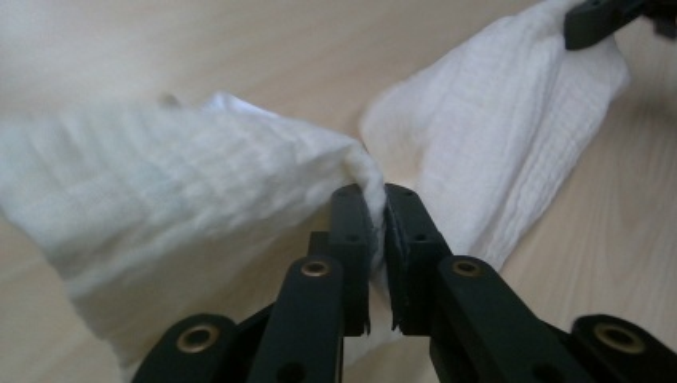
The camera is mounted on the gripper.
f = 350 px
**If I drew a straight line from pixel (313, 35) to pixel (99, 267), how long would it be, in centimetres? A rough figure will do.**
22 cm

**What's the range from the camera to pixel (637, 283), in centimetres? A rough figure will do.**
16 cm

**Give me the range from the camera to pixel (123, 72). Answer in centimetres. A rough figure will do.**
21 cm

**How far apart, point to point, are pixel (430, 224) and pixel (123, 72), in centimetres? A rough figure will do.**
21 cm

**How far is pixel (99, 267) from me, looking through this camera, in centimetres? A rough figure will do.**
10 cm

**Which has the larger distance to the camera, pixel (430, 224) or pixel (522, 244)?**
Pixel (522, 244)

